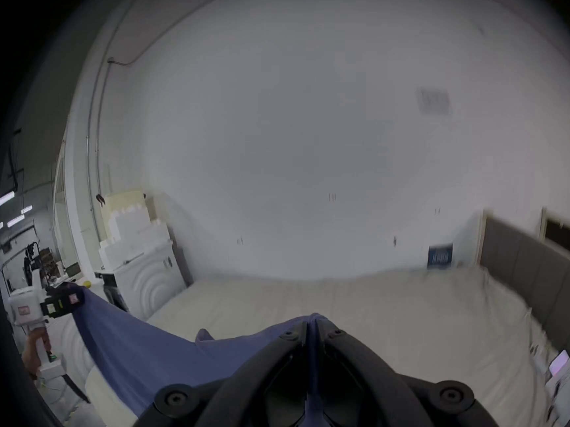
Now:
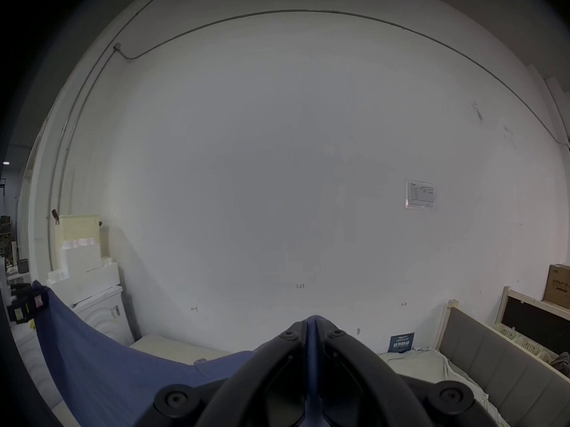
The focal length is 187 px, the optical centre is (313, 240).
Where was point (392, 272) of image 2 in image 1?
[419, 177]
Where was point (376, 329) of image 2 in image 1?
[412, 238]
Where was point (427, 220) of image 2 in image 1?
[445, 127]
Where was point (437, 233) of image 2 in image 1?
[458, 139]
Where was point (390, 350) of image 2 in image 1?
[429, 264]
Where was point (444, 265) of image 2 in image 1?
[472, 172]
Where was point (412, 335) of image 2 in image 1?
[450, 247]
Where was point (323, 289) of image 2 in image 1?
[354, 198]
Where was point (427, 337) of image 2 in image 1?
[466, 248]
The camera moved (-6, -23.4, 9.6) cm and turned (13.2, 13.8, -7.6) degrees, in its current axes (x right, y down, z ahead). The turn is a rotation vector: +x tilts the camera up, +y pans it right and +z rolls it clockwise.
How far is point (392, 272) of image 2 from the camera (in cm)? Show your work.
In image 1: (419, 177)
Lens distortion: too large to triangulate
Estimated depth ≈ 97.7 cm
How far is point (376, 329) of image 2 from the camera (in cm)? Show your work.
In image 1: (412, 238)
Lens distortion: too large to triangulate
Estimated depth ≈ 99.9 cm
